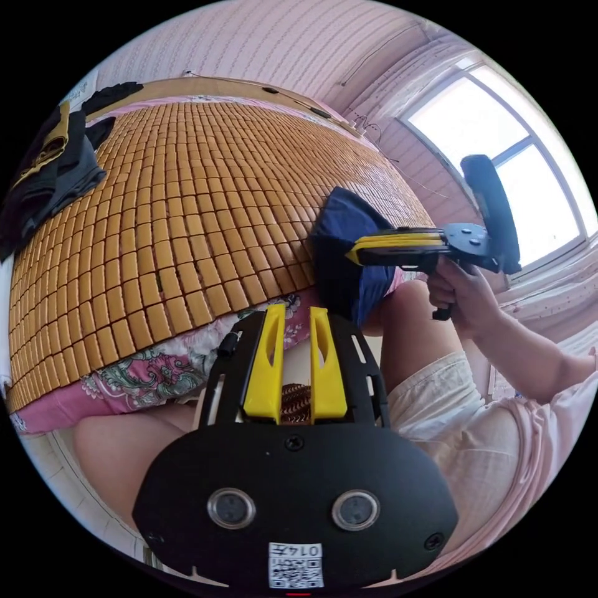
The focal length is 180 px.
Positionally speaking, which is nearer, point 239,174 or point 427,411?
point 427,411

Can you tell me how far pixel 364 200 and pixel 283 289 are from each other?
1.422 ft

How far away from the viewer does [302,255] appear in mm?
317

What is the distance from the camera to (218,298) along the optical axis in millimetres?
223

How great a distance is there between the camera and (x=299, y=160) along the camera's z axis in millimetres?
443

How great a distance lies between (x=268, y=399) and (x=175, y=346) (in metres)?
0.189

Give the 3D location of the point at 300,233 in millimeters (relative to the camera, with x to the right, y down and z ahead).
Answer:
(-3, -141, 331)

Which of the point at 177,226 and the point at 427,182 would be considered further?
the point at 427,182

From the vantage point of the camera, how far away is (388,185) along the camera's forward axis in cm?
78.9

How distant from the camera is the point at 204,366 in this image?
0.207 metres

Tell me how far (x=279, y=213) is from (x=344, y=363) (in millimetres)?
327

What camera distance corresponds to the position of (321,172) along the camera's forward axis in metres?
0.470

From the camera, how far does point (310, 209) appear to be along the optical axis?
0.374 metres

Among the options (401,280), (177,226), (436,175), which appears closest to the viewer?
(177,226)

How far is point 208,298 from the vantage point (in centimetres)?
21.7

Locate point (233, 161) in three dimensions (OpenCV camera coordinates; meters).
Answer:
(-0.161, -0.337, 0.313)

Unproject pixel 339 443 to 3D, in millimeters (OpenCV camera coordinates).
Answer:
(12, 45, 46)

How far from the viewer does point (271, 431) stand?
4.9 centimetres

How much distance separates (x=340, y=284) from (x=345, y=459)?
0.280 metres

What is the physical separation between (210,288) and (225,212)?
0.147 meters

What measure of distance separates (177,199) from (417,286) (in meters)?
0.633

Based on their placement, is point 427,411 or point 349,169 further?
point 349,169

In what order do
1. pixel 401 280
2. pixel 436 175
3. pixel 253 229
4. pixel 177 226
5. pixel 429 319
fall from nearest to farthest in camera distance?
1. pixel 177 226
2. pixel 253 229
3. pixel 429 319
4. pixel 401 280
5. pixel 436 175
